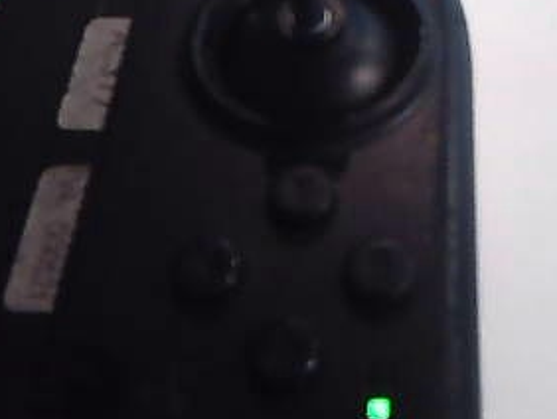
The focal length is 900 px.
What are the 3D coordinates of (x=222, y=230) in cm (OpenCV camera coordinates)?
(-0.6, 0.2, 9.9)

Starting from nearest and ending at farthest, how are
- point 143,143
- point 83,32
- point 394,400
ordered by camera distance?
1. point 394,400
2. point 143,143
3. point 83,32

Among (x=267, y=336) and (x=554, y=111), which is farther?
(x=554, y=111)

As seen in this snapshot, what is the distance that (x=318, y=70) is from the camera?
0.103m

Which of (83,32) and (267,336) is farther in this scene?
(83,32)

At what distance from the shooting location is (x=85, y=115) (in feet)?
0.401

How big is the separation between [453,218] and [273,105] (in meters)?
0.025

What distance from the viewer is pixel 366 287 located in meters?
0.092

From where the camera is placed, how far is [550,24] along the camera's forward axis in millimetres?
154

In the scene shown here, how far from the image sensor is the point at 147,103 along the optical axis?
11.0cm

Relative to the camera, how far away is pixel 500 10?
15.6 cm

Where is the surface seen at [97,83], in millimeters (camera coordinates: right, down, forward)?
(-25, -17, 125)

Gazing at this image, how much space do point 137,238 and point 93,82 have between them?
33 millimetres

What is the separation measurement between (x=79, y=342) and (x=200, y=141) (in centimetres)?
2.5

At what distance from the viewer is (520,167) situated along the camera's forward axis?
0.144 m

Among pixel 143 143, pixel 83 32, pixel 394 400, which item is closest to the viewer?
pixel 394 400

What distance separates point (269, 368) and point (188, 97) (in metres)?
0.036

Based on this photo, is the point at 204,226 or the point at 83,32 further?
the point at 83,32

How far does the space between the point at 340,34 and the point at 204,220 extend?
0.088 ft

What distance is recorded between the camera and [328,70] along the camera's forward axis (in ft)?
0.338

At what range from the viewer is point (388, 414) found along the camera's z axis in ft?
0.284

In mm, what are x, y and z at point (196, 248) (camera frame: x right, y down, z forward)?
(-9, 4, 97)
